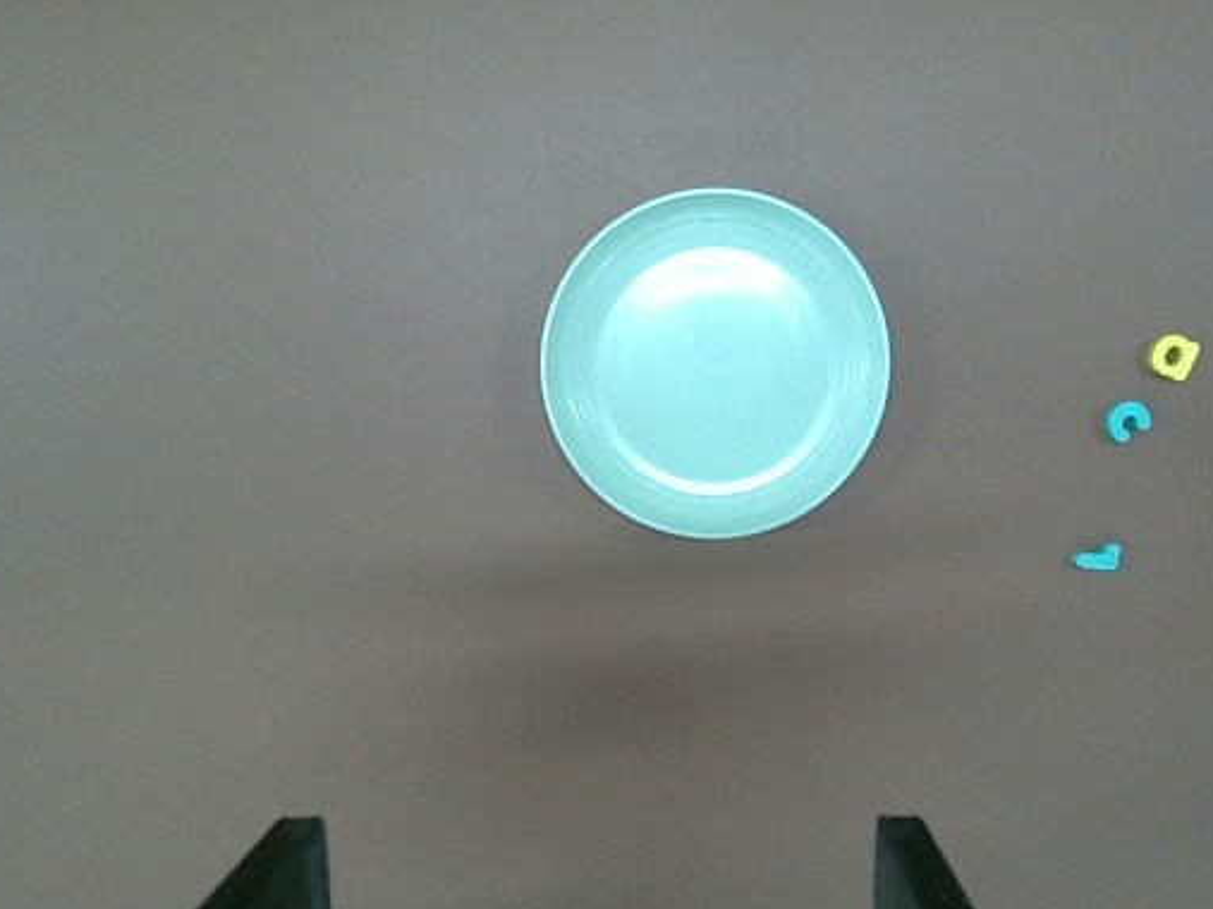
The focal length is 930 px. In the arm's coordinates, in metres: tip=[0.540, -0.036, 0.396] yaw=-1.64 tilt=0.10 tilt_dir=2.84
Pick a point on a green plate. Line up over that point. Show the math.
Green plate: pixel (716, 343)
Going straight down, the gripper lands at: (660, 471)
Offset right in the picture ≈ 0.034 m
Offset up in the picture ≈ 0.075 m
Picture right, in the arm's axes = (cos(yaw), sin(yaw)) = (cos(-1.64), sin(-1.64)) = (-0.069, -0.998)
Picture up, in the arm's axes = (-sin(yaw), cos(yaw)) = (0.998, -0.069)
Move = offset right × picture right + offset up × picture up = 0.034 × (-0.069, -0.998) + 0.075 × (0.998, -0.069) = (0.073, -0.039) m
Target = tip + move = (0.540, -0.036) + (0.073, -0.039) = (0.613, -0.075) m
Distance to move = √(0.073² + (-0.039)²) = 0.083 m
Lined up to begin with (within 0.02 m)? 0.083 ≥ 0.02, so no
